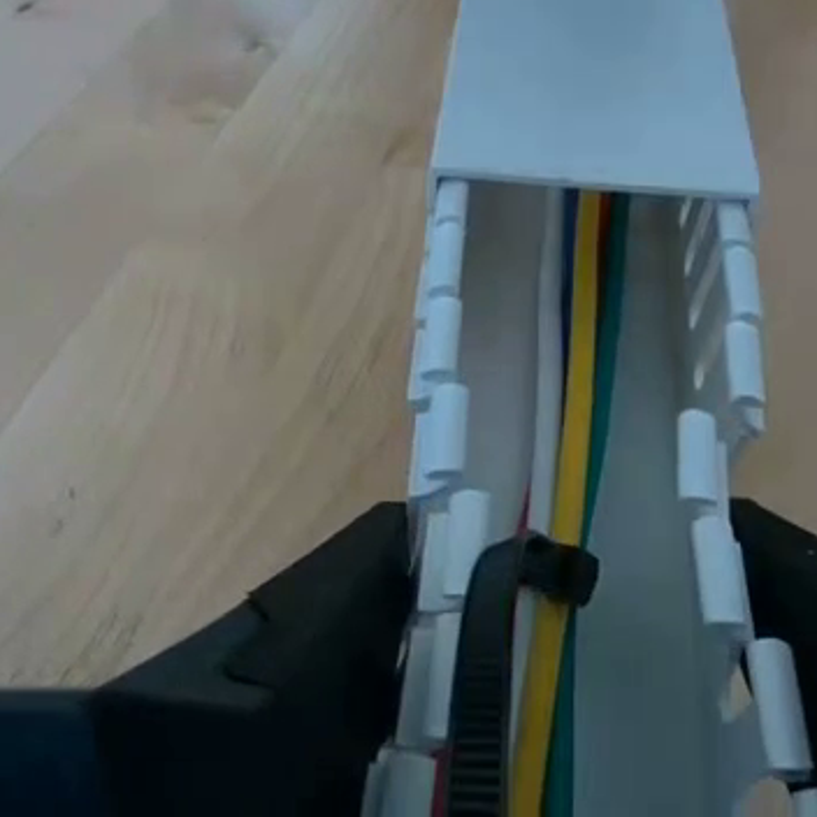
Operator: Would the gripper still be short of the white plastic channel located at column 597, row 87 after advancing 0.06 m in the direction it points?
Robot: No.
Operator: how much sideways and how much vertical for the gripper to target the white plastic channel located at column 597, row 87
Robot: Right by 0.004 m; up by 0.062 m.
